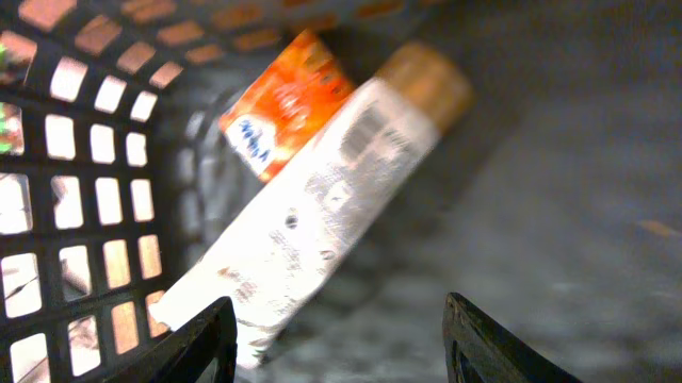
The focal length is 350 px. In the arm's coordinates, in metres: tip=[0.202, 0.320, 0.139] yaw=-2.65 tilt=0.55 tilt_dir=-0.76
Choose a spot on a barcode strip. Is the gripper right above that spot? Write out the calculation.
Barcode strip: at (370, 122)
Where the gripper would land: (376, 258)
Offset right in the image ≈ 0.001 m
Offset up in the image ≈ 0.071 m
Image right, in the arm's axes = (cos(yaw), sin(yaw)) = (cos(-2.65), sin(-2.65)) = (-0.882, -0.472)
Image up, in the arm's axes = (-sin(yaw), cos(yaw)) = (0.472, -0.882)
Move = offset right * image right + offset up * image up = 0.001 * (-0.882, -0.472) + 0.071 * (0.472, -0.882) = (0.033, -0.063) m
Target = tip + move = (0.202, 0.320) + (0.033, -0.063) = (0.235, 0.257) m
Length of the move = sqrt(0.033^2 + (-0.063)^2) = 0.071 m
Lined up (within 0.02 m)? 0.071 >= 0.02, so no
